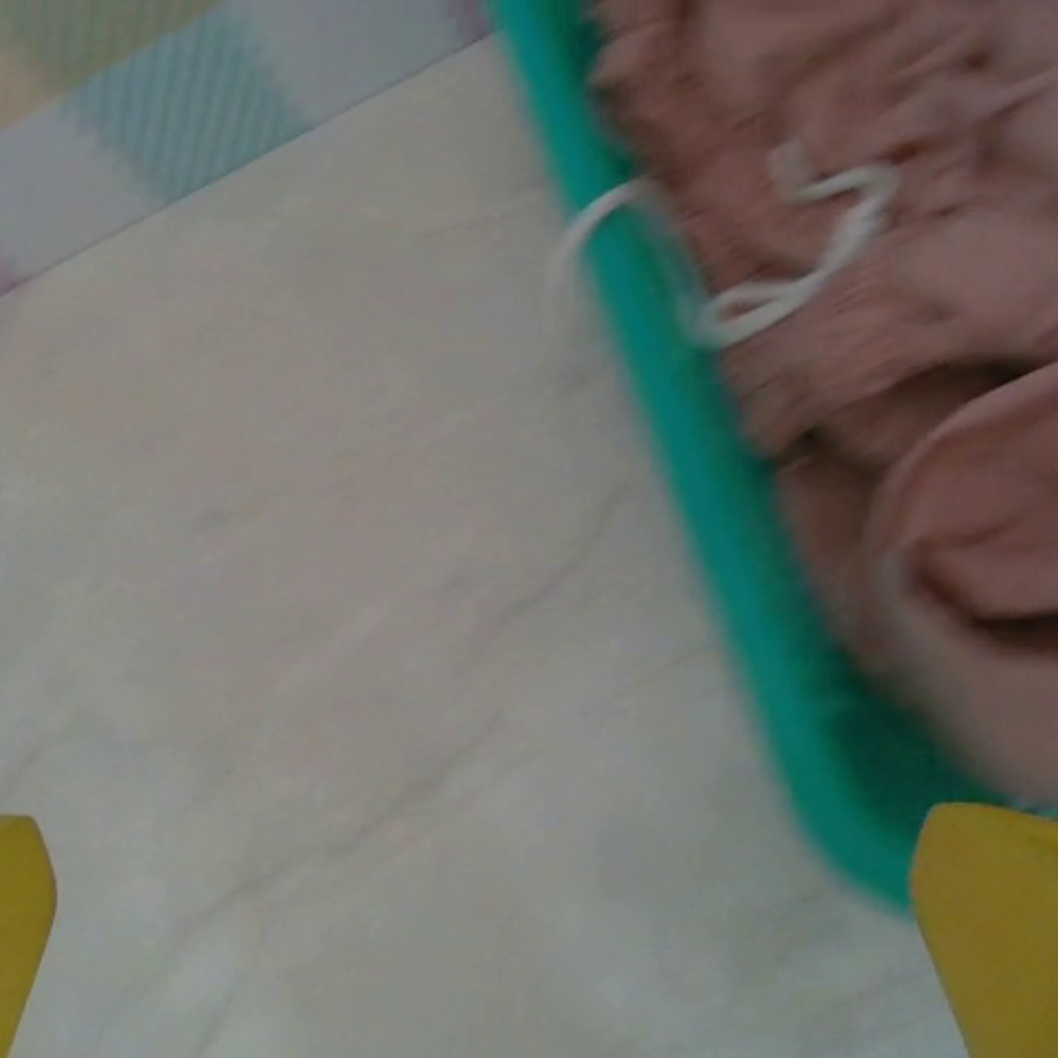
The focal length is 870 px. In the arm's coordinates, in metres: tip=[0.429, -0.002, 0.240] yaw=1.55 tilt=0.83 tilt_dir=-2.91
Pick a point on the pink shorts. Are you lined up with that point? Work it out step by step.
Pink shorts: at (937, 331)
Going straight down, the gripper lands at: (647, 838)
Gap right in the picture: about 0.095 m
Gap up in the picture: about 0.131 m
Picture right, in the arm's axes = (cos(yaw), sin(yaw)) = (cos(1.55), sin(1.55)) = (0.021, 1.000)
Picture up, in the arm's axes = (-sin(yaw), cos(yaw)) = (-1.000, 0.021)
Move = gap right * picture right + gap up * picture up = 0.095 * (0.021, 1.000) + 0.131 * (-1.000, 0.021) = (-0.129, 0.098) m
New position = tip + move = (0.429, -0.002) + (-0.129, 0.098) = (0.300, 0.096) m
Length of the move = sqrt((-0.129)^2 + 0.098^2) = 0.162 m
Lined up (within 0.02 m)? 0.162 >= 0.02, so no
